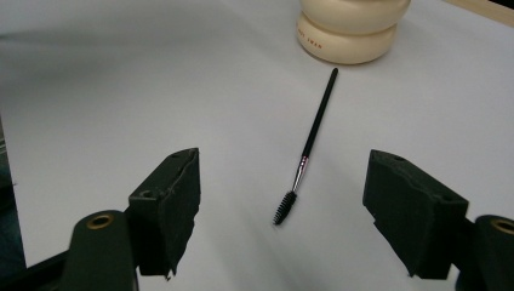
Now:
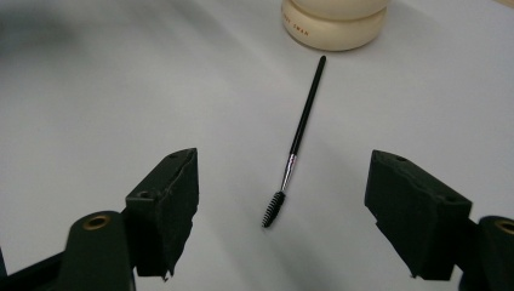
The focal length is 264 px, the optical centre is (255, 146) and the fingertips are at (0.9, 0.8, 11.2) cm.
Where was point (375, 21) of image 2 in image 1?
[385, 36]
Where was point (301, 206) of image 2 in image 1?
[312, 206]
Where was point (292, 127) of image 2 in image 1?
[304, 132]
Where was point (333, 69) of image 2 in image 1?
[345, 81]
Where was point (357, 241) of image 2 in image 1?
[365, 242]
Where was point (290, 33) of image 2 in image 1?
[303, 46]
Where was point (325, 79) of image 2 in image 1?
[337, 89]
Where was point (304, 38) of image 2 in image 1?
[318, 51]
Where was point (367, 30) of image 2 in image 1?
[378, 45]
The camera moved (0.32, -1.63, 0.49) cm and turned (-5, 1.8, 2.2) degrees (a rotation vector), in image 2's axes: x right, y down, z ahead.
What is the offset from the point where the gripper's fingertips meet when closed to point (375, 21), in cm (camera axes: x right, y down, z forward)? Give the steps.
In image 1: (385, 36)
Lens distortion: small
Without the rotation = (385, 36) rotated by (5, -1.8, -2.2) degrees = (375, 5)
Parallax in y = 5 - 21 = -16 px
Pixels from centre = 5 - 146 = -141 px
Depth = (focal length * move down - pixels from centre * move ahead) / parallax = (264 * (-1.63) - (-141) * 0.49) / (-16) = (-430.32 - (-69.09)) / (-16) = -361.23 / (-16) = 22.6 cm
Right of the camera = (x - centre x) * depth / focal length = (375 - 255) * 22.6 / 264 = 10.3 cm
Down from the camera = (y - centre y) * depth / focal length = (21 - 146) * 22.6 / 264 = -10.7 cm
From the fingertips = (right, down, depth) - fingertips = (10.3, -10.7, 22.6) - (0.9, 0.8, 11.2) = (9.4, -11.5, 11.4) cm
Would the fingertips close on that exact spot? no
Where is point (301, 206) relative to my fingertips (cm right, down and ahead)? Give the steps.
In image 1: (312, 206)
Lens distortion: small
Without the rotation = (312, 206) rotated by (5, -1.8, -2.2) degrees = (304, 180)
Parallax in y = 180 - 206 = -26 px
Pixels from centre = 180 - 146 = 34 px
Depth = (focal length * move down - pixels from centre * move ahead) / parallax = (264 * (-1.63) - 34 * 0.49) / (-26) = (-430.32 - 16.66) / (-26) = -446.98 / (-26) = 17.2 cm
Right of the camera = (x - centre x) * depth / focal length = (301 - 255) * 17.2 / 264 = 3.0 cm
Down from the camera = (y - centre y) * depth / focal length = (206 - 146) * 17.2 / 264 = 3.9 cm
From the fingertips = (right, down, depth) - fingertips = (3.0, 3.9, 17.2) - (0.9, 0.8, 11.2) = (2.1, 3.1, 6.0) cm
Would the fingertips close on that exact spot? no
